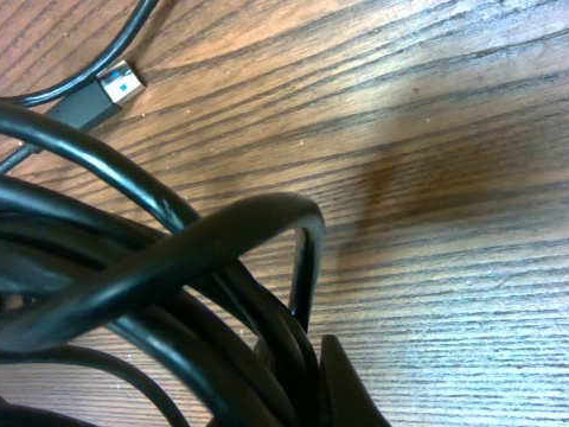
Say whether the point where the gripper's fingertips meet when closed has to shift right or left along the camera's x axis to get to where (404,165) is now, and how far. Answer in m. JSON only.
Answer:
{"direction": "right", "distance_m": 0.030}

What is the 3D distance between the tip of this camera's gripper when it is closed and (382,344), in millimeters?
51

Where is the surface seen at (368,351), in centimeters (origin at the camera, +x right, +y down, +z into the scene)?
(3.1, 5.0, 13.9)

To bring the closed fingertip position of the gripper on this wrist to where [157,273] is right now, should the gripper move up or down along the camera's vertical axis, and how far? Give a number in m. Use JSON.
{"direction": "up", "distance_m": 0.025}

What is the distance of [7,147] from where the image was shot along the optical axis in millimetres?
195

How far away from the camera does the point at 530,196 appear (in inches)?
4.07

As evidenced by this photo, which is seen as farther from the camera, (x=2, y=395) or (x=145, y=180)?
(x=2, y=395)

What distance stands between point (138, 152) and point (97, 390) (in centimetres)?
14.0

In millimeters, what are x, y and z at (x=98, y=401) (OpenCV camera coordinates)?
(-101, 103, 218)

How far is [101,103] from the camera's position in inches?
6.12

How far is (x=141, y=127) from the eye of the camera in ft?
0.514

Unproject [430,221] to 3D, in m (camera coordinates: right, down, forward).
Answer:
(0.046, 0.002, 0.117)

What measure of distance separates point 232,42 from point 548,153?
10.3 centimetres

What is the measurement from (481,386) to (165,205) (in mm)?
117

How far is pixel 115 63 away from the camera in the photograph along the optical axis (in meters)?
0.152

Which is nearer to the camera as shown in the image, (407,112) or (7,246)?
(7,246)

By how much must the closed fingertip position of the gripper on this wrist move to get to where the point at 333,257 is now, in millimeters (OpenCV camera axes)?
(11, -19, 40)

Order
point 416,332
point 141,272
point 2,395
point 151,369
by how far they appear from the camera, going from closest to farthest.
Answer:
point 141,272, point 416,332, point 151,369, point 2,395

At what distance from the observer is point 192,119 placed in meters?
0.145

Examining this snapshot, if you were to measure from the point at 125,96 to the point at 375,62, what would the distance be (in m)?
0.098

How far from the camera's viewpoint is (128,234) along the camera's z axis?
0.069 metres

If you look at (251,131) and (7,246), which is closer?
(7,246)

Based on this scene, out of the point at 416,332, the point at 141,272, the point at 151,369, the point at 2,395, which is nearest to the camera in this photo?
the point at 141,272

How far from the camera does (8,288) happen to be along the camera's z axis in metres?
0.066

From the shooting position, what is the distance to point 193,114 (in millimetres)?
145

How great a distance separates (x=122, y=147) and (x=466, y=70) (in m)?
0.133

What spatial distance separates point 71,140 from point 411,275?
10.2 cm
